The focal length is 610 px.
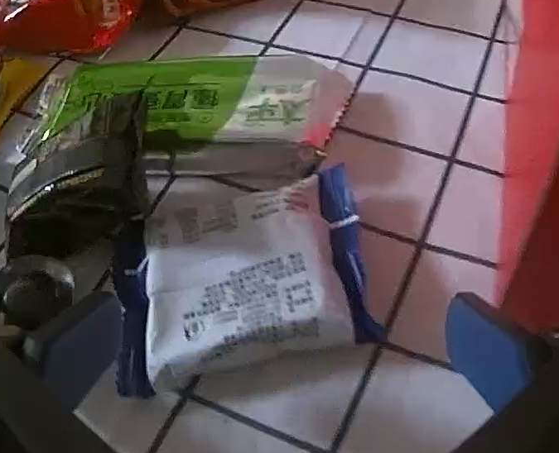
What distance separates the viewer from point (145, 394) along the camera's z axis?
17.6 centimetres

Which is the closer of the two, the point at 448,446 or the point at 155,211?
the point at 448,446

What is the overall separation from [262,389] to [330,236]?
52 mm

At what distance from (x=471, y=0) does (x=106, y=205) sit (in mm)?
200

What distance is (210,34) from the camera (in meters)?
0.28

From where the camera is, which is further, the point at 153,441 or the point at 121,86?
the point at 121,86

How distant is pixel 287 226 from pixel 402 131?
7.2 centimetres

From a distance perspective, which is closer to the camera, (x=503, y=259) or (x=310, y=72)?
(x=503, y=259)

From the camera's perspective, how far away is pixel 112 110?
0.667ft

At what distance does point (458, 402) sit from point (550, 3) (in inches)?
4.46

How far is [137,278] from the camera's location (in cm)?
19.4

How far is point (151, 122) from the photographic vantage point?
222 millimetres

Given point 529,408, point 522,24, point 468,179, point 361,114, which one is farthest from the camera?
point 361,114

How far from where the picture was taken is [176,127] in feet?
0.72

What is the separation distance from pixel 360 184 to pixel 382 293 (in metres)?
0.04

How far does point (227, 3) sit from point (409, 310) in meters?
0.18

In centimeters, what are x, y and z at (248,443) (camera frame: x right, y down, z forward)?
(-0.9, 6.3, 17.1)

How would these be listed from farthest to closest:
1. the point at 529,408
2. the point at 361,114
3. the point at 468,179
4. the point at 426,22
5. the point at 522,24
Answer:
1. the point at 426,22
2. the point at 361,114
3. the point at 468,179
4. the point at 522,24
5. the point at 529,408

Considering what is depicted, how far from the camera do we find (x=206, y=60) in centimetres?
23.6

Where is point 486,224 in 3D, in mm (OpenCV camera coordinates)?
(71, 0, 204)

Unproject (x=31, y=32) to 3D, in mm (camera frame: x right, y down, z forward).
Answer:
(-120, -91, 268)

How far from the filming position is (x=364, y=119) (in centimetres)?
23.7

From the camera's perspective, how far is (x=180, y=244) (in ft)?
0.64
